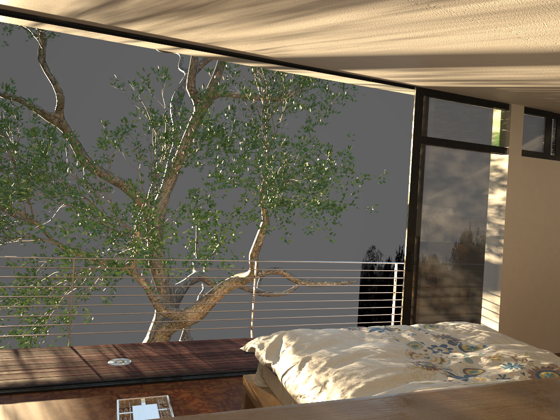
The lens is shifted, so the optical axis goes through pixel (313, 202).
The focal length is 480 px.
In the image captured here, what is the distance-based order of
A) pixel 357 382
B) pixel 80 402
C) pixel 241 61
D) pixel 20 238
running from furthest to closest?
1. pixel 20 238
2. pixel 241 61
3. pixel 80 402
4. pixel 357 382

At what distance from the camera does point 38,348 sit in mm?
4078

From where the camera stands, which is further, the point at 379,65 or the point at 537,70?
the point at 379,65

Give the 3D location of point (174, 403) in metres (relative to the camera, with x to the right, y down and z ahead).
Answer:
(-0.92, 1.32, 3.17)

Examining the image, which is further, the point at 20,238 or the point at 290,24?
the point at 20,238

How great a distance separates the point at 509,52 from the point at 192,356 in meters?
3.34

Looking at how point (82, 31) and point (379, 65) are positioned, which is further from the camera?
point (82, 31)

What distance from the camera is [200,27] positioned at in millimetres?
2888

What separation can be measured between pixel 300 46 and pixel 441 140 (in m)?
1.87

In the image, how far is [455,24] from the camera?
2108 millimetres

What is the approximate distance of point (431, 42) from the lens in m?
2.52

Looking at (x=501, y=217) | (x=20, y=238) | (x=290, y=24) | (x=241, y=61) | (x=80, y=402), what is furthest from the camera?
(x=20, y=238)

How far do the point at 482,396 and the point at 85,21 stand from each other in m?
3.24

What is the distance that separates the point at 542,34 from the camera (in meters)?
2.08

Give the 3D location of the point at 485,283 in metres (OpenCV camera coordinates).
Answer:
(1.66, 0.78, 4.66)

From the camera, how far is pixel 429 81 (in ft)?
12.8

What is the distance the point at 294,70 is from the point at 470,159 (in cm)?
184

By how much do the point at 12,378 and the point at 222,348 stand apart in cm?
163

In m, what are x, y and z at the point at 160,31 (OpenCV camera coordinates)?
(-1.02, -1.13, 3.21)

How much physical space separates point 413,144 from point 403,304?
143cm

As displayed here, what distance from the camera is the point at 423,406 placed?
94cm

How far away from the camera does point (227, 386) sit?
353 cm

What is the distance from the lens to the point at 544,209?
193 inches
